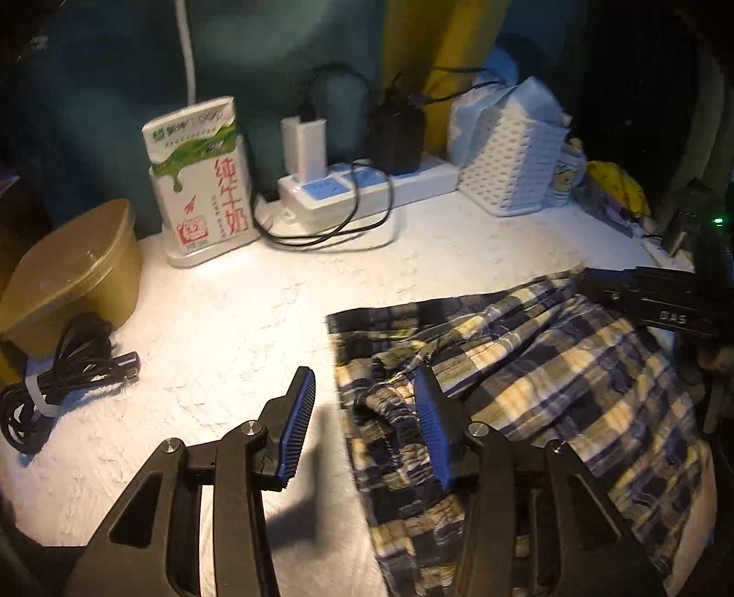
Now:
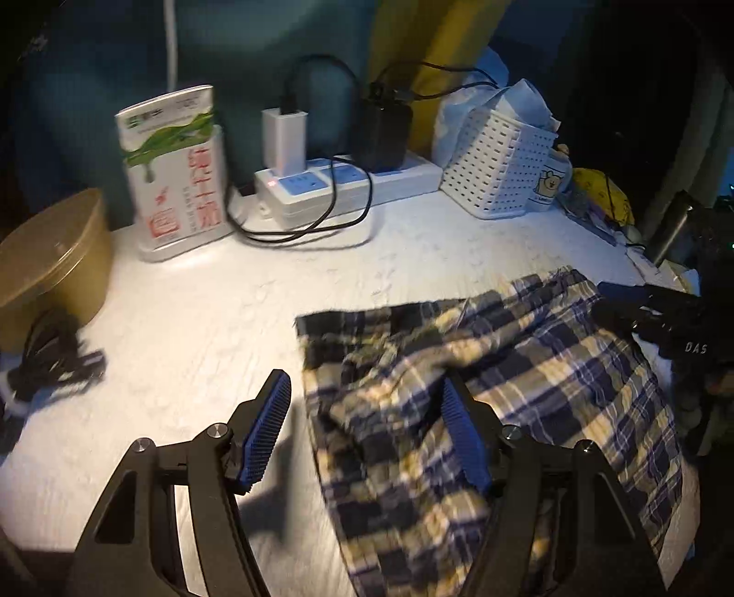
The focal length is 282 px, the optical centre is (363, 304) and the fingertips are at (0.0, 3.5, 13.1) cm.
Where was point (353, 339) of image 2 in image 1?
[381, 334]
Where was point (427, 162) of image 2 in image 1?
[444, 163]
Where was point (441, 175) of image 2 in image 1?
[457, 175]
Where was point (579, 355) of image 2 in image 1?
[597, 344]
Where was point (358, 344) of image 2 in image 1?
[386, 339]
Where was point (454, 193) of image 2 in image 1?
[471, 192]
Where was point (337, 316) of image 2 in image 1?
[366, 312]
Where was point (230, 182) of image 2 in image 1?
[255, 190]
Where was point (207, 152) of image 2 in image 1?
[232, 161]
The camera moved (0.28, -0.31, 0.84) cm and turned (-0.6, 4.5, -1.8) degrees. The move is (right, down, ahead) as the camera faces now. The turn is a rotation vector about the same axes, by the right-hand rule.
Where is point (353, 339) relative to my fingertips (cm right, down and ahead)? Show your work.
In image 1: (381, 334)
Lens distortion: small
Corrected for the turn = (381, 334) rotated by (0.6, -4.5, 1.8) degrees = (358, 331)
Shift in y = 331 − 339 = -8 px, too small to triangulate
Estimated depth ≈ 14.1 cm
Right of the camera = (x − centre x) × depth ÷ focal length = (353 − 363) × 14.1 ÷ 282 = -0.5 cm
Down from the camera = (y − centre y) × depth ÷ focal length = (339 − 304) × 14.1 ÷ 282 = 1.8 cm
From the fingertips = (right, down, depth) − fingertips = (-0.5, 1.8, 14.1) − (0.0, 3.5, 13.1) = (-0.5, -1.7, 1.0) cm
Would closing now pinch that exact spot? maybe
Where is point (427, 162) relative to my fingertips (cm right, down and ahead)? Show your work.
In image 1: (444, 163)
Lens distortion: too large to triangulate
Estimated depth ≈ 28.1 cm
Right of the camera ≈ 7.2 cm
Down from the camera ≈ -15.8 cm
From the fingertips = (right, down, depth) − fingertips = (7.2, -15.8, 28.1) − (0.0, 3.5, 13.1) = (7.2, -19.3, 15.0) cm
Would closing now pinch that exact spot? no
